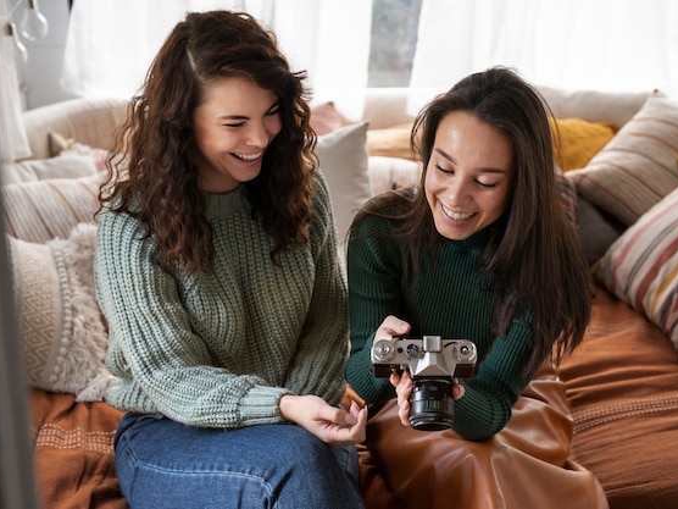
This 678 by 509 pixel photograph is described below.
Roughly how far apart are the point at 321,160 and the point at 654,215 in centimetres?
80

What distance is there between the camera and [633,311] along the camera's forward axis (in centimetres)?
226

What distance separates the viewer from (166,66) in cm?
140

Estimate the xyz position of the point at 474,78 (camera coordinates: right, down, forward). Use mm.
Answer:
(198, -255, 1419)

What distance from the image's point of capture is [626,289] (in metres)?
2.27

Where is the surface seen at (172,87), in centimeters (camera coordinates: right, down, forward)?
(-24, -24, 139)

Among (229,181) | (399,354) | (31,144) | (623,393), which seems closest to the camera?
(399,354)

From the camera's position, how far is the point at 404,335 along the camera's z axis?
4.42 ft

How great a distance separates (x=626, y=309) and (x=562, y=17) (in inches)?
43.0

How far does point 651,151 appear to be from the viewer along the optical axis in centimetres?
252

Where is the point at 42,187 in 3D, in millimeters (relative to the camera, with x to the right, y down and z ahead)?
(-624, -141, 2064)

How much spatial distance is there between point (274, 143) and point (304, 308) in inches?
10.3

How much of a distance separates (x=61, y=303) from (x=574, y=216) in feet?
4.03

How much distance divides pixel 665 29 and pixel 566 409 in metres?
1.78

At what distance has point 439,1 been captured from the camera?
2846mm

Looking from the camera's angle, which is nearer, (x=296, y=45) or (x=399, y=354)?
(x=399, y=354)

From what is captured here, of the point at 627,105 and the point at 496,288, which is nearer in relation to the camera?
the point at 496,288

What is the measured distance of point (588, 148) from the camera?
2.65 metres

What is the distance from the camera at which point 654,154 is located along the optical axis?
8.25 feet

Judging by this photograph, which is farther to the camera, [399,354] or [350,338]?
[350,338]

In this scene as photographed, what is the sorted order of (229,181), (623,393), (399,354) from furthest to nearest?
(623,393) → (229,181) → (399,354)

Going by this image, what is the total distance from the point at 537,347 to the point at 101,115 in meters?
1.58

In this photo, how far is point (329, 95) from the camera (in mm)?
2817
